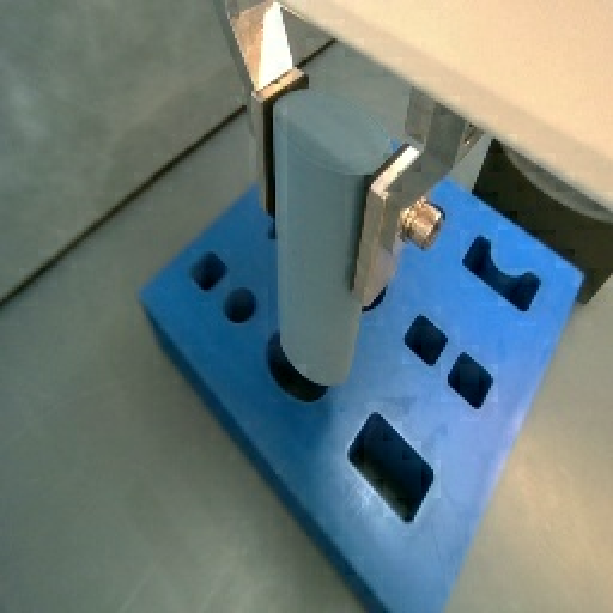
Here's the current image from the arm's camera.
| the point at 307,410 depth estimate | 225 millimeters |
| more remote of the point at 319,539 and the point at 537,82 | the point at 319,539 |
| depth to the point at 508,504 | 250 millimeters |
| foreground pick, the point at 527,293 vs the point at 324,68 | the point at 527,293 |
| range to the point at 53,508 | 245 millimeters |
| the point at 324,68–the point at 527,293 distance | 331 millimeters |
